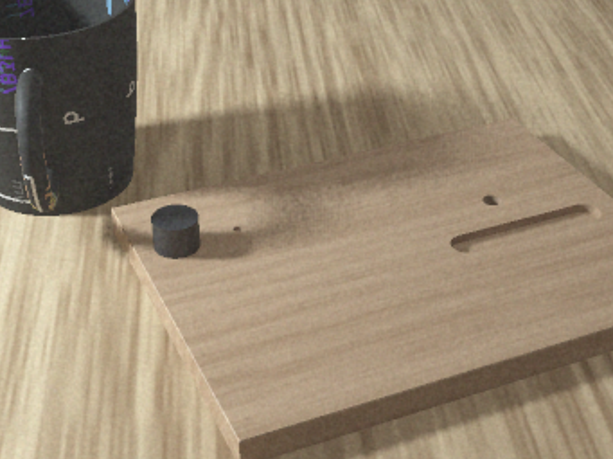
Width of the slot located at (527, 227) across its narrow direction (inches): 0.5
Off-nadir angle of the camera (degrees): 56
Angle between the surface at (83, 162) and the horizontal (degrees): 83
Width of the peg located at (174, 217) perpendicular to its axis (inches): 0.8
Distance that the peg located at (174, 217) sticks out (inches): 0.6
